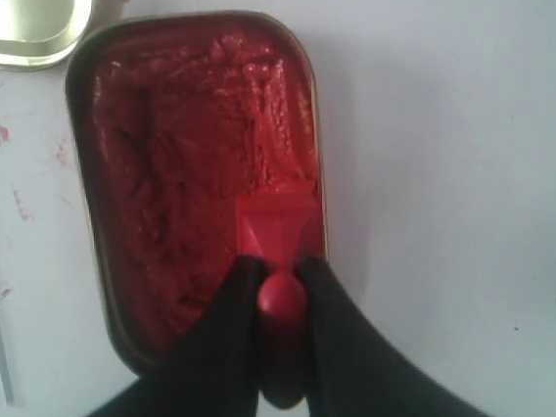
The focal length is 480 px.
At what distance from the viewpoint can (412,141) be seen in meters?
0.187

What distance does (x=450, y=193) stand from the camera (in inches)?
7.52

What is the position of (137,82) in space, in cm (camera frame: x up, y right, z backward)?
(4.5, -5.0, -17.1)

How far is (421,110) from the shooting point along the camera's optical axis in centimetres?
18.5

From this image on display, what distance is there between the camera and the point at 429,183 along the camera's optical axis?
0.624 ft

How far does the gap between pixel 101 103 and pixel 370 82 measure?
0.099 metres

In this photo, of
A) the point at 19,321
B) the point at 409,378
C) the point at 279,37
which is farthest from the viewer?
the point at 19,321

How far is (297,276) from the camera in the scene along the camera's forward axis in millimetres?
111

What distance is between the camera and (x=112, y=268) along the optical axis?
0.181 metres

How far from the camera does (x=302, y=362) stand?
10.2 cm

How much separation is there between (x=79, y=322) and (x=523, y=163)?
0.618 feet

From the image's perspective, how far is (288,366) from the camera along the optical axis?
3.99 inches

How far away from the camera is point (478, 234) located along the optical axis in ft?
0.637

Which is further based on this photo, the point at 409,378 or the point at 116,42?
the point at 116,42

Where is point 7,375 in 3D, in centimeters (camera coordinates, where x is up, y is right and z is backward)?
(-7.0, -11.4, -20.8)

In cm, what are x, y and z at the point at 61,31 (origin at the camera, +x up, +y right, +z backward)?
(6.6, -8.1, -17.8)

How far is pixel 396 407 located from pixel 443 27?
0.156 m

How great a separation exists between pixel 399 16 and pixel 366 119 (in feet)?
0.130

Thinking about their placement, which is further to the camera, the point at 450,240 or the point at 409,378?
the point at 450,240

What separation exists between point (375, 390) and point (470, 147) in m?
0.143

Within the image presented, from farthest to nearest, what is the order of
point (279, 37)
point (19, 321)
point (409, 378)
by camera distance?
point (19, 321) > point (279, 37) > point (409, 378)

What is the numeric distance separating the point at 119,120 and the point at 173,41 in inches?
1.37
